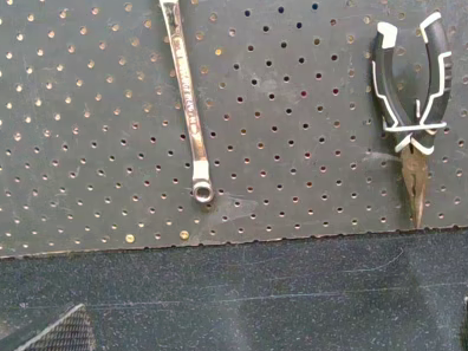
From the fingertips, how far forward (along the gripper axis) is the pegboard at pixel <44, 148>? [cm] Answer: Approximately 22.7 cm.
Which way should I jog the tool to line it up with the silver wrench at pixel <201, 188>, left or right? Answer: Left.
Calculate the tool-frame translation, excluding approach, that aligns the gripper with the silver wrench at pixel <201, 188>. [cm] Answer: 7.0 cm to the left, 7.7 cm down.
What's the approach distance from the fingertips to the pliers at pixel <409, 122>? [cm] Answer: Approximately 23.4 cm.
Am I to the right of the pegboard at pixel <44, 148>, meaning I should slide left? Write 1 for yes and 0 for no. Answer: 1
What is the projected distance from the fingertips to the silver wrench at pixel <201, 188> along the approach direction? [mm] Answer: Approximately 217 mm.
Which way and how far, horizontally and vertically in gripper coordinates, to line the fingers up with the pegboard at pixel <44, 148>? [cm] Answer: 20.9 cm to the left, 4.7 cm down.
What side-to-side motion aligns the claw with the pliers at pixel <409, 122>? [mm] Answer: 100 mm to the right.
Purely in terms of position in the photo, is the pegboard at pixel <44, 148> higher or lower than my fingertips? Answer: Higher.
